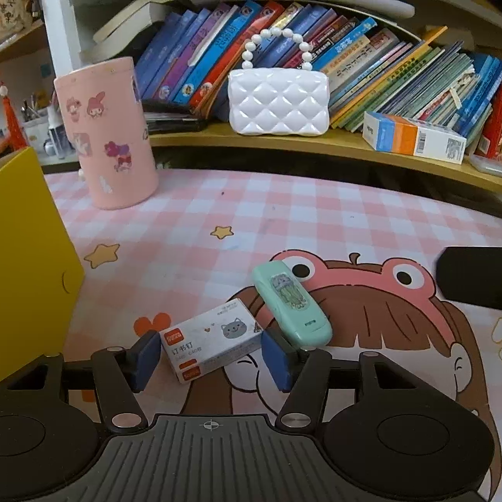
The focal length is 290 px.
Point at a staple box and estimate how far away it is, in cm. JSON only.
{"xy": [213, 340], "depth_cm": 15.3}
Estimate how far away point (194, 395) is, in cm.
14.6
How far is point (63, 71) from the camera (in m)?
0.31
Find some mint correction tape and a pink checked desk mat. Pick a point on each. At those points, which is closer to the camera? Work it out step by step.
Mint correction tape: at (292, 309), depth ≈ 16.1 cm
Pink checked desk mat: at (288, 216), depth ≈ 26.4 cm
Comparison: 16.1 < 26.4
Closer: mint correction tape
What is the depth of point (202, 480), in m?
0.04
